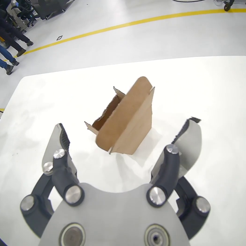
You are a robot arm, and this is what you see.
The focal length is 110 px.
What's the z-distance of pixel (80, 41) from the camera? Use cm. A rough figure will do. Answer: 147
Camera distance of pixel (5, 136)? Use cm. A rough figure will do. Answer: 39
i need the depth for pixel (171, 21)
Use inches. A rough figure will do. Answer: 48
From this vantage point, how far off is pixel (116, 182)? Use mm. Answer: 244
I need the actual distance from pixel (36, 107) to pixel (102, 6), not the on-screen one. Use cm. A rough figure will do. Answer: 235
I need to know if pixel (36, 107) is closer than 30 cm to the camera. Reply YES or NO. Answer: NO
